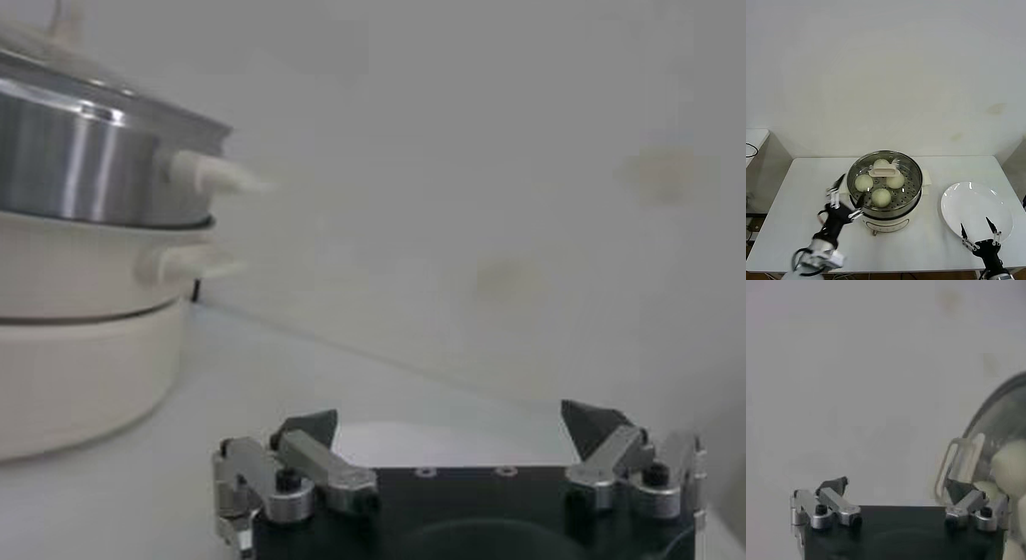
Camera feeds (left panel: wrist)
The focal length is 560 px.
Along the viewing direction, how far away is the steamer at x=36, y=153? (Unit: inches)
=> Depth: 12 in.
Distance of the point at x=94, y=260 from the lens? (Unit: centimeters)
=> Roughly 33 cm.
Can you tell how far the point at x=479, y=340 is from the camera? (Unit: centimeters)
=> That's 70 cm.
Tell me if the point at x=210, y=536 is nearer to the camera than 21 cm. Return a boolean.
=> false
